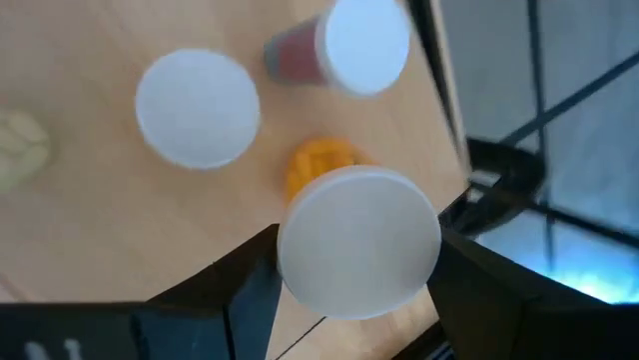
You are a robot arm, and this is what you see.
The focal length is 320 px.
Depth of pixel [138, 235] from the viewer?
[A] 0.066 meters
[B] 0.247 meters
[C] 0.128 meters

[C]

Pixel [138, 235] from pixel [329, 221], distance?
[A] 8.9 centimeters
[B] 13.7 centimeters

[A]

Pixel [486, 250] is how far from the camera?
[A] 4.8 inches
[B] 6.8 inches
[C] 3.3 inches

[C]

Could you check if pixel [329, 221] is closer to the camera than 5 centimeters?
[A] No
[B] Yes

[A]

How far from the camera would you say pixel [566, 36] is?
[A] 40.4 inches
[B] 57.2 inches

[B]

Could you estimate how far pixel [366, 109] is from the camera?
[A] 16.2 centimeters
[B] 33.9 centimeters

[A]

